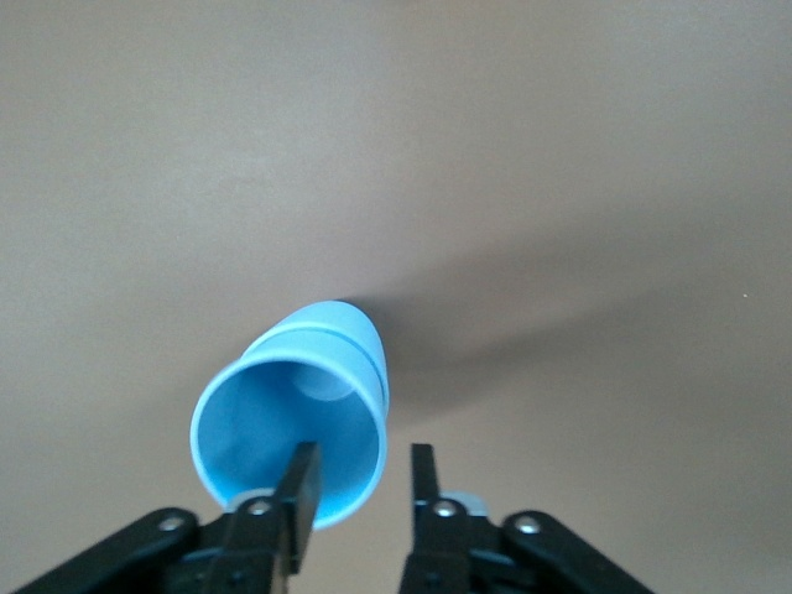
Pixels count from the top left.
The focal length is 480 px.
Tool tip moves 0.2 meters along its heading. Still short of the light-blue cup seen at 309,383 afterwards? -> No
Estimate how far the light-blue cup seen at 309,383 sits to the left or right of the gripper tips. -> 0.046 meters left
